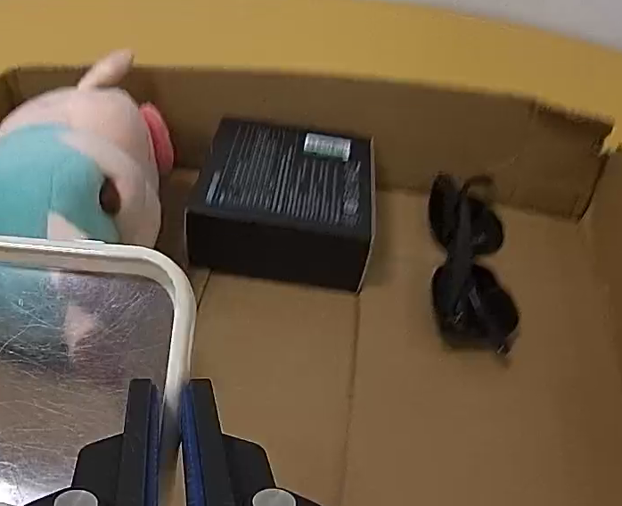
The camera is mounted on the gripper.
### Of the black box at pixel (283, 207) and the plush pig at pixel (61, 189), which lies nearer to the camera?
The plush pig.

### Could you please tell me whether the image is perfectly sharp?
No, the image is somewhat soft and blurry, so fine print is hard to read.

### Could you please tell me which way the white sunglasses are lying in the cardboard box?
The sunglasses are actually black rather than white, and they lie lengthwise from the back towards the front of the box.

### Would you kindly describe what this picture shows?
A gripper is held over a cardboard box containing a plush toy, a black box, dark sunglasses and a scratched clear object with a white rim.

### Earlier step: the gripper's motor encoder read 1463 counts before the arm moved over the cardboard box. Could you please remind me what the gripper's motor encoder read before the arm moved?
The gripper's motor encoder read 1463 counts.

### Tell me the distance from the viewpoint to the spot at (78, 4).
68.2 cm.

